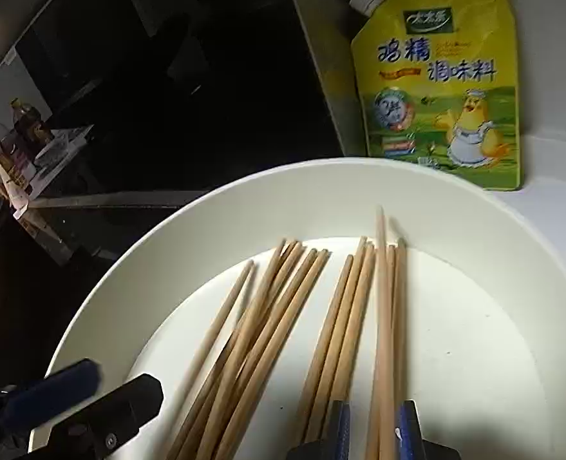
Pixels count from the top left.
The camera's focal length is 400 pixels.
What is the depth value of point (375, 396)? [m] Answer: 0.18m.
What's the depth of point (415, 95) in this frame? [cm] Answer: 28cm.
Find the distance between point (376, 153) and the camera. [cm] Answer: 33cm.
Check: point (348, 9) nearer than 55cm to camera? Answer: Yes.
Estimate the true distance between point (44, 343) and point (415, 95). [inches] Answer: 13in.
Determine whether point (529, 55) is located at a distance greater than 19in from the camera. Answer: No.
